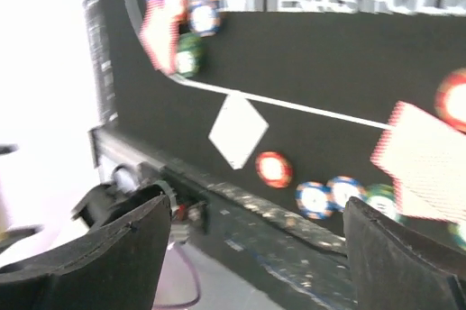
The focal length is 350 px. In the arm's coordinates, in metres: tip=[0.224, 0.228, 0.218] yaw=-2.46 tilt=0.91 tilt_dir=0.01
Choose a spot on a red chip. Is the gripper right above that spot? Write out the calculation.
Red chip: pixel (273, 168)
Going straight down, the gripper lands at: (431, 122)
Offset right in the picture ≈ -0.160 m
Offset up in the picture ≈ -0.081 m
Picture right, in the arm's axes = (cos(yaw), sin(yaw)) = (cos(-2.46), sin(-2.46)) = (-0.777, -0.630)
Picture up, in the arm's axes = (-sin(yaw), cos(yaw)) = (0.630, -0.777)
Move = offset right * picture right + offset up * picture up = -0.160 * (-0.777, -0.630) + (-0.081) * (0.630, -0.777) = (0.073, 0.164) m
Goal = tip + move = (0.224, 0.228) + (0.073, 0.164) = (0.297, 0.392) m
Length of the move = sqrt(0.073^2 + 0.164^2) = 0.180 m
Lined up (within 0.02 m)? 0.180 >= 0.02, so no
